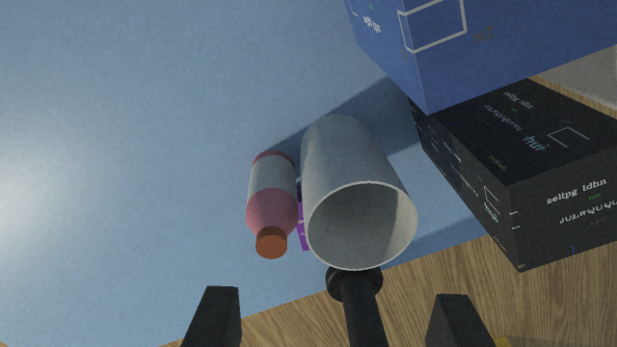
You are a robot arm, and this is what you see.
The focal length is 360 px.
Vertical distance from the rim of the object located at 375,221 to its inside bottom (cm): 16.0 cm
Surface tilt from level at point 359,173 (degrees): 90 degrees
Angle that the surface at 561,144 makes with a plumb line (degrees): 0 degrees
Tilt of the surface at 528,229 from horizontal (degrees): 0 degrees
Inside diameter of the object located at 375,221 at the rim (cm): 9.5 cm
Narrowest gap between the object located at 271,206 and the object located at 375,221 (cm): 0.8 cm
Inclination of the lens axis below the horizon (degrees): 59 degrees
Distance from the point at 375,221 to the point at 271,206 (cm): 11.4 cm
